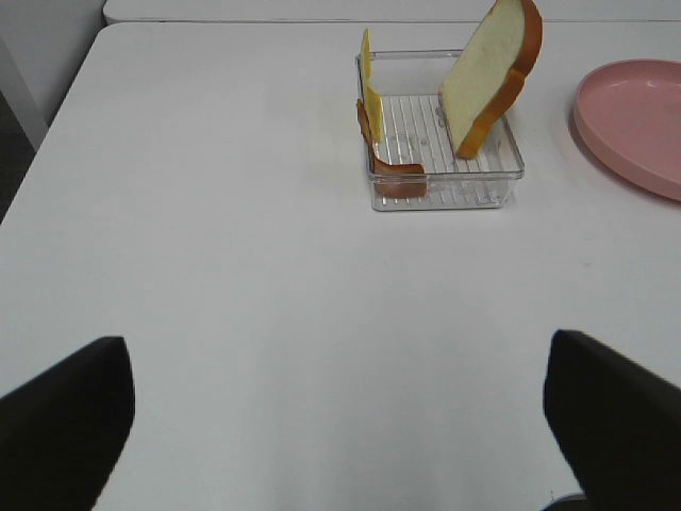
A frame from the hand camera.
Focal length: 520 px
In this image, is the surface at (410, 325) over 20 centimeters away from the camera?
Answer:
yes
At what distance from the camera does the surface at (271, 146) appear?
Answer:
From the viewpoint of this photo, the surface at (271, 146) is 53.7 centimeters away.
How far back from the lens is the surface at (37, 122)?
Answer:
Relative to the camera, the surface at (37, 122) sits at a depth of 58.5 centimeters.
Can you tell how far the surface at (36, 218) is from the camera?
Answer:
The range from the camera to the surface at (36, 218) is 47.0 centimeters.
